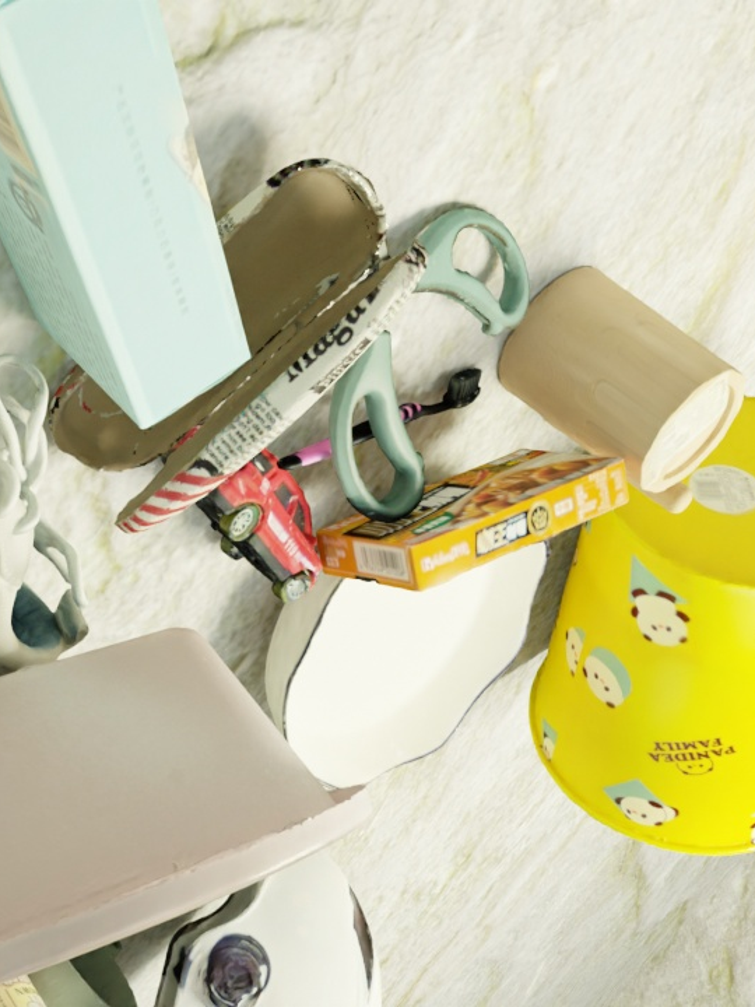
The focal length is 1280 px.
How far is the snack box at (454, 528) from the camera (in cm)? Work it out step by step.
Edges: (331, 575), (621, 459)
Actual size ~ 16.0 cm
Apparent size = sqrt((621 - 331)**2 + (575 - 459)**2) = 312 px
Depth = focal length * actual size / apparent size = 1280 * 16.0 / 312 = 65.6 cm
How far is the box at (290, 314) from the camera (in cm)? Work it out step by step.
Edges: (369, 182), (87, 464)
Actual size ~ 15.6 cm
Apparent size = sqrt((369 - 87)**2 + (464 - 182)**2) = 399 px
Depth = focal length * actual size / apparent size = 1280 * 15.6 / 399 = 50.0 cm
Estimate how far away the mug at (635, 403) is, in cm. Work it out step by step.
Edges: (526, 307), (716, 446)
Actual size ~ 13.1 cm
Apparent size = sqrt((716 - 526)**2 + (446 - 307)**2) = 235 px
Depth = focal length * actual size / apparent size = 1280 * 13.1 / 235 = 71.4 cm
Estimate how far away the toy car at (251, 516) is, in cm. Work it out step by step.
Edges: (225, 480), (309, 588)
Actual size ~ 6.5 cm
Apparent size = sqrt((309 - 225)**2 + (588 - 480)**2) = 137 px
Depth = focal length * actual size / apparent size = 1280 * 6.5 / 137 = 60.7 cm
